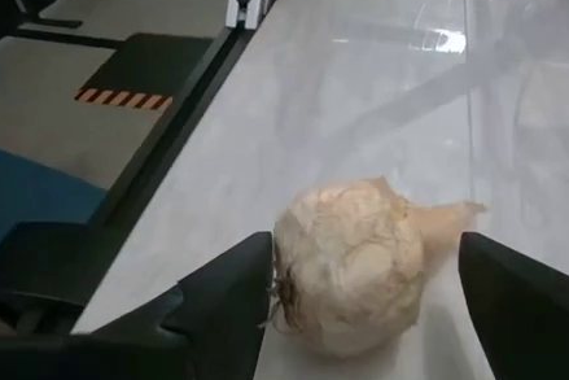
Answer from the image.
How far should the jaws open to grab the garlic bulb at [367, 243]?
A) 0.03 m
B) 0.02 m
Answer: A) 0.03 m
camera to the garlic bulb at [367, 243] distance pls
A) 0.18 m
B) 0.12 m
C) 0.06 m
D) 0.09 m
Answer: D) 0.09 m
